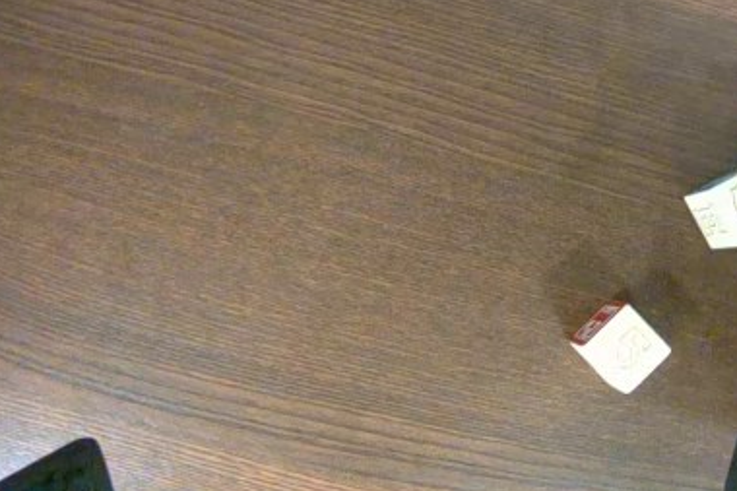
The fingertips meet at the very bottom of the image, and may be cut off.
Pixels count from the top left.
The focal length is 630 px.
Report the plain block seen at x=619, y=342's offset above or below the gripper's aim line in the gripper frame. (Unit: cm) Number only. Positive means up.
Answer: -9.5
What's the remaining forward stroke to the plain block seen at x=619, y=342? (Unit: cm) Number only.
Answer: 17.3
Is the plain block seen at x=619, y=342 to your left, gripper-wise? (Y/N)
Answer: N.
